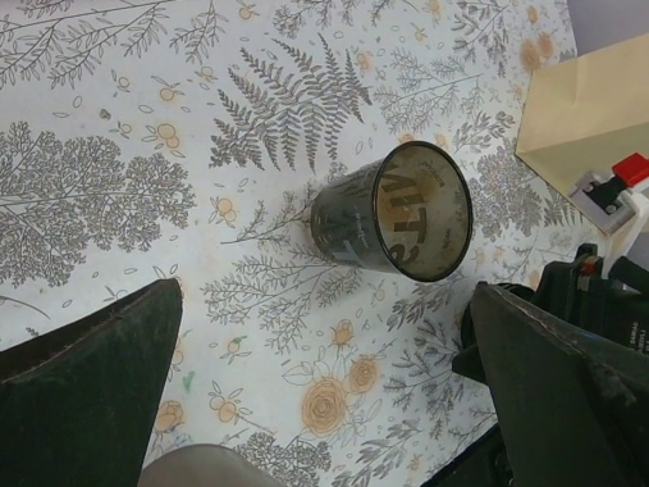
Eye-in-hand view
**Question:** How wide must the gripper open to fit around the cup located at (397, 215) in centimetres?
**Answer:** 10.4 cm

